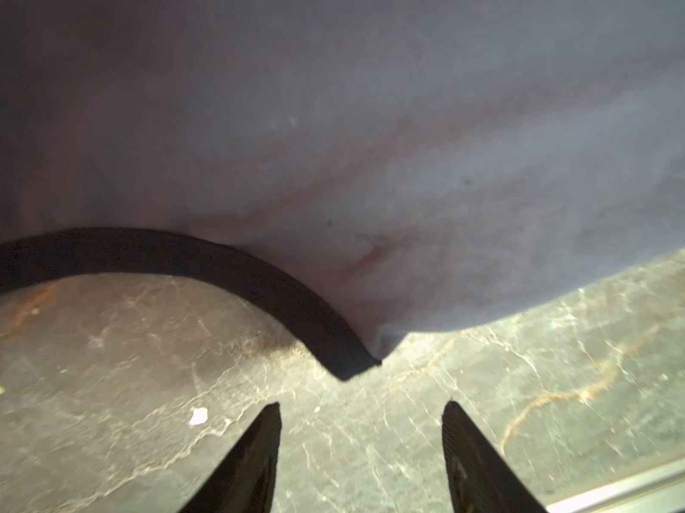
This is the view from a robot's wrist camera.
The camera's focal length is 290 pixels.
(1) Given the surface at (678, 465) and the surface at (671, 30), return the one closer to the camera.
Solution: The surface at (671, 30).
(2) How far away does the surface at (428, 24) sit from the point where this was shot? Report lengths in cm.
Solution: About 10.2 cm.
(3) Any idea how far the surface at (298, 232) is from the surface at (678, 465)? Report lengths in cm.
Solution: About 26.1 cm.
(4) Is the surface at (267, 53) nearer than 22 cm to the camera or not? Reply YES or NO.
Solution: YES.
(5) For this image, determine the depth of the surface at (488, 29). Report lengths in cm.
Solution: About 10.3 cm.
